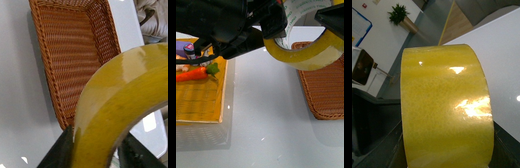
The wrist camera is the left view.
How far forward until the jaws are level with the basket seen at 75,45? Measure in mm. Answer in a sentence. For the fingertips to be even with the basket seen at 75,45, the arm must advance 389 mm.
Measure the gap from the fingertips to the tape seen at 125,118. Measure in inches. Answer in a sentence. The straight-line distance between the gripper tips and the tape seen at 125,118 is 1.3 in.
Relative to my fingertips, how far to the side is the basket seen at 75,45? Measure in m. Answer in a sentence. Lining my fingers up with the basket seen at 75,45 takes a sideways move of 0.018 m left.
